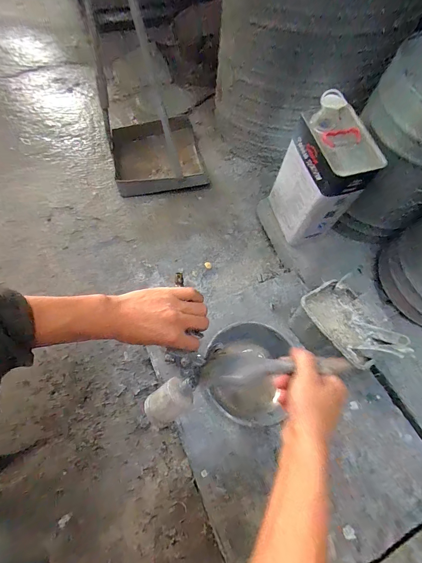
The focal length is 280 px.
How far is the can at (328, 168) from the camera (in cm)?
60.0
